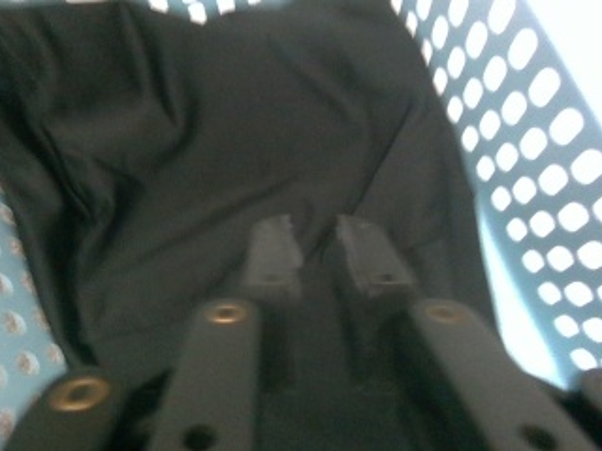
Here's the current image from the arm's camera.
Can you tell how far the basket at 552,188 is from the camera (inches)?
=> 6.2 in
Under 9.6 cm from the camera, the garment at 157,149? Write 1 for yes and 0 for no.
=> 0
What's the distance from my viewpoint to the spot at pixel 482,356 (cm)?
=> 6.2 cm
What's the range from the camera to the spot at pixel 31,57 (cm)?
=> 16.2 cm
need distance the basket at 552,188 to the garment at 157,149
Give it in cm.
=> 16.2 cm
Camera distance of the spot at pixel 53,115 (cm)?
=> 17.0 cm
